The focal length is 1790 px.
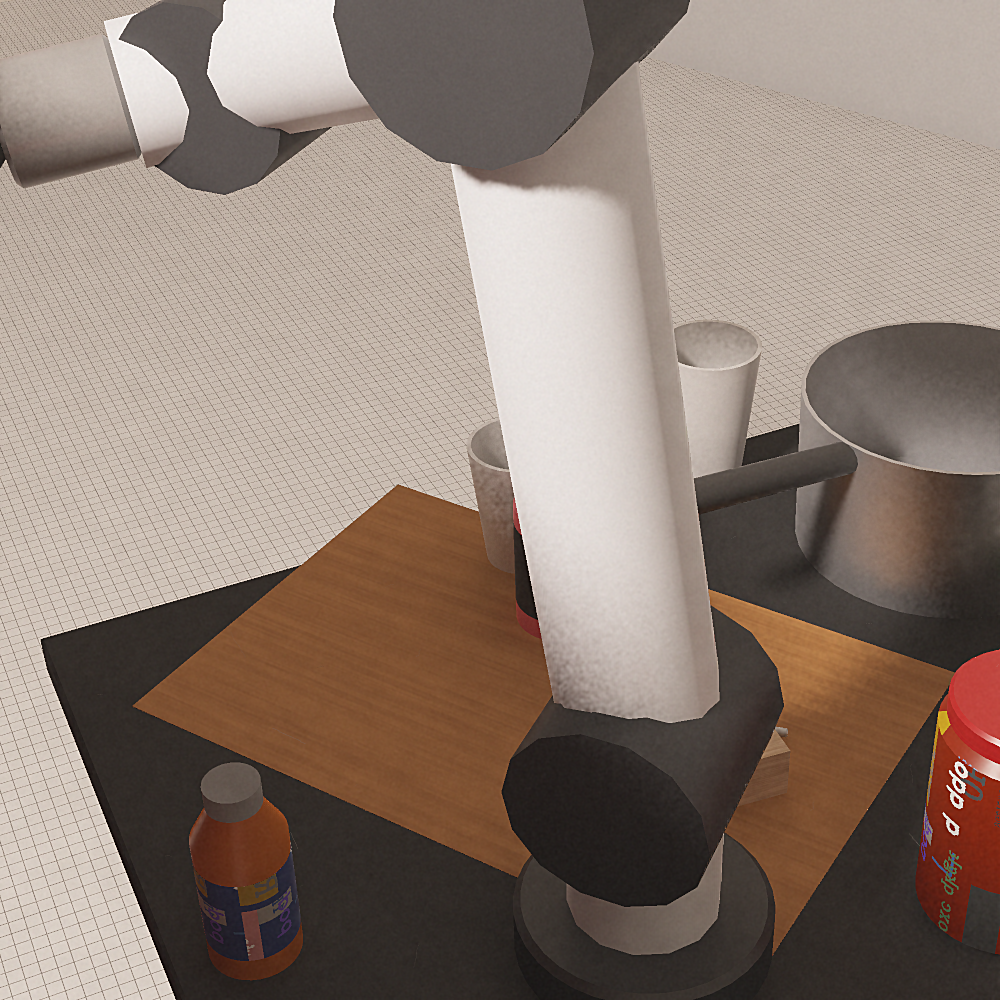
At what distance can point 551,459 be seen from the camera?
2.483 ft

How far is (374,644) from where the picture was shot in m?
1.174

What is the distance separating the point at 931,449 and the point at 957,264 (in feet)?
7.983

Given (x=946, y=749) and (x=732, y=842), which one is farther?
(x=732, y=842)

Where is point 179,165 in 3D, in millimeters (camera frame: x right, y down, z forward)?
(-172, -179, 962)

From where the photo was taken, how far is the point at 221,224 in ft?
12.821

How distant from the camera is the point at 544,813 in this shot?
2.791 feet

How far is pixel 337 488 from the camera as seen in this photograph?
303.3 centimetres

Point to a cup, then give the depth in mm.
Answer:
(717, 390), 1246 mm

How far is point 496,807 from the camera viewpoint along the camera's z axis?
104.5 centimetres

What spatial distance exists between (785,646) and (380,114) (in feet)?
1.910

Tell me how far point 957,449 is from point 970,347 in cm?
8.5

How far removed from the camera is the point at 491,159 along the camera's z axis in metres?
0.671

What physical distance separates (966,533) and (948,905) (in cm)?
28.3

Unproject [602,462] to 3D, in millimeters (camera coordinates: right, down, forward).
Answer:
(43, -16, 753)

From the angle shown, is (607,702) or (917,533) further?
(917,533)

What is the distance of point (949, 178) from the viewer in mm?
3987

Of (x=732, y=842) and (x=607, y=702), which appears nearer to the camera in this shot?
(x=607, y=702)
